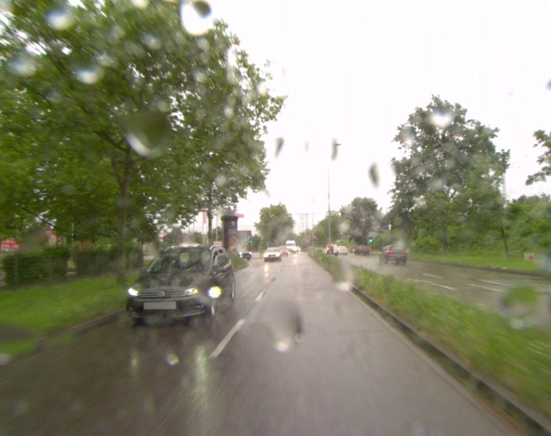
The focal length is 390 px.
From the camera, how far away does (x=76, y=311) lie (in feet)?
29.9

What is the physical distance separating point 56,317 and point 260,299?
6.00m

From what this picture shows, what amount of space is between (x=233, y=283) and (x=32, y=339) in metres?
5.69

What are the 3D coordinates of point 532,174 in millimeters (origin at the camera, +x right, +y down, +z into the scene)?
(22585, -3733, 33786)

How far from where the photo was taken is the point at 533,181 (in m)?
33.5

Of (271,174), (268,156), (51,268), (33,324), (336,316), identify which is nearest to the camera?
(33,324)

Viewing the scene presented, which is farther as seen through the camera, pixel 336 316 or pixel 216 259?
pixel 216 259

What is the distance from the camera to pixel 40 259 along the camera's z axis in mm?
21128

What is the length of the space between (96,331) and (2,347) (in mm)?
2114

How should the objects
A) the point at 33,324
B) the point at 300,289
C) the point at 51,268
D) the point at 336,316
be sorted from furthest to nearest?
the point at 51,268, the point at 300,289, the point at 336,316, the point at 33,324

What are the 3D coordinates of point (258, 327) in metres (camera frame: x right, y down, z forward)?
(-0.33, 2.28, 8.05)

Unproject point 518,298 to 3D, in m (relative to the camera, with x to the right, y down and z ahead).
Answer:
(7.55, 2.50, 11.67)

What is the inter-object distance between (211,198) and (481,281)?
1866cm

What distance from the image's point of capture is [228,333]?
7.70m

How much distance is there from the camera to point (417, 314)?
702 centimetres

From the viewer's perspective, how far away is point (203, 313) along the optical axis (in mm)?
8106

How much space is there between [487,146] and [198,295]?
50742 mm

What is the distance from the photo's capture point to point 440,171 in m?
48.6

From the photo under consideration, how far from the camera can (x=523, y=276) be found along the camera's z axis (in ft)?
70.4

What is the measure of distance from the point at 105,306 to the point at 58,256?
14.9 meters

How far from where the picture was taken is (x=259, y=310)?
34.2ft

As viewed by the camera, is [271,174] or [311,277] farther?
[271,174]

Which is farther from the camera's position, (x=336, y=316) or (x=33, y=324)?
(x=336, y=316)
